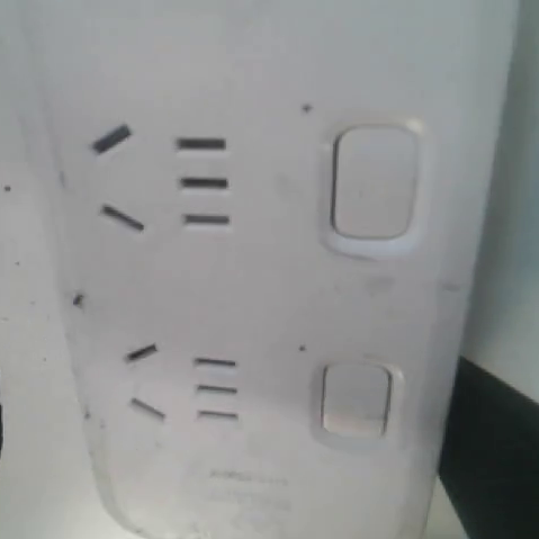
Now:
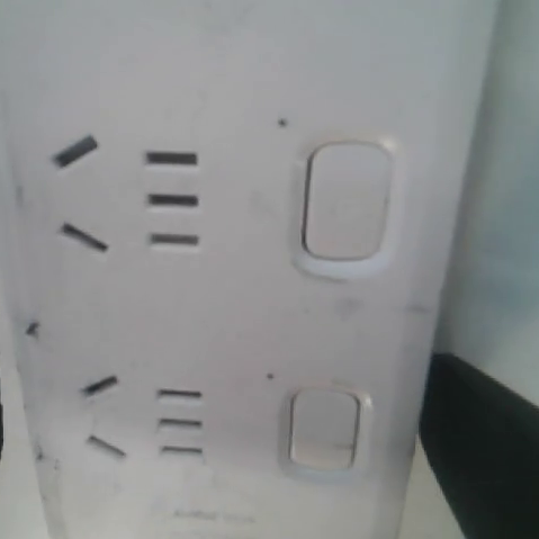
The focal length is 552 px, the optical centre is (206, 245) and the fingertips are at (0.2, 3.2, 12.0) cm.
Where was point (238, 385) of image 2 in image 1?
[271, 356]
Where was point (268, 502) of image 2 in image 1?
[300, 467]
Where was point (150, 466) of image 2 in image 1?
[188, 428]
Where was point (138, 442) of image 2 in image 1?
[177, 406]
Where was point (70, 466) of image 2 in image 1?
[114, 425]
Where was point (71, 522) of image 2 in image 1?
[115, 475]
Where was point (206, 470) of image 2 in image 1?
[241, 435]
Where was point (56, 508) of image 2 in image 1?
[102, 462]
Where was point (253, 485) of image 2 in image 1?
[286, 450]
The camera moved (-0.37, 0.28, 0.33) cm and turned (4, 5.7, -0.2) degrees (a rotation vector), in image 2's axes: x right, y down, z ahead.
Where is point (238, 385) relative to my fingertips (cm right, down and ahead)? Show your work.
In image 1: (271, 356)
Lens distortion: small
With the camera's turn undone = (271, 356) rotated by (-4, -5.7, 0.2) degrees = (216, 396)
Shift in x = 216 - 238 = -22 px
Pixels from centre = 216 - 206 = 10 px
Depth = (focal length * move right - pixels from centre * move ahead) / shift = (552 * (-0.37) - 10 * 0.33) / (-22) = (-204.24 - 3.3) / (-22) = -207.54 / (-22) = 9.4 cm
Right of the camera = (x - centre x) * depth / focal length = (238 - 206) * 9.4 / 552 = 0.5 cm
Down from the camera = (y - centre y) * depth / focal length = (385 - 245) * 9.4 / 552 = 2.4 cm
Offset = (right, down, depth) - fingertips = (0.5, 2.4, 9.4) - (0.2, 3.2, 12.0) = (0.3, -0.8, -2.6) cm
If I closed now, would that point be between the fingertips? maybe
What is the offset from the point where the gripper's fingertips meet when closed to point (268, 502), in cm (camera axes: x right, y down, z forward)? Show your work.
In image 1: (300, 467)
Lens distortion: small
With the camera's turn undone = (300, 467) rotated by (-4, -5.7, 0.2) degrees = (245, 510)
Shift in x = 245 - 268 = -23 px
Pixels from centre = 245 - 206 = 39 px
Depth = (focal length * move right - pixels from centre * move ahead) / shift = (552 * (-0.37) - 39 * 0.33) / (-23) = (-204.24 - 12.87) / (-23) = -217.11 / (-23) = 9.4 cm
Right of the camera = (x - centre x) * depth / focal length = (268 - 206) * 9.4 / 552 = 1.1 cm
Down from the camera = (y - centre y) * depth / focal length = (502 - 245) * 9.4 / 552 = 4.4 cm
Offset = (right, down, depth) - fingertips = (1.1, 4.4, 9.4) - (0.2, 3.2, 12.0) = (0.9, 1.2, -2.6) cm
If I closed now, would that point be between the fingertips? maybe
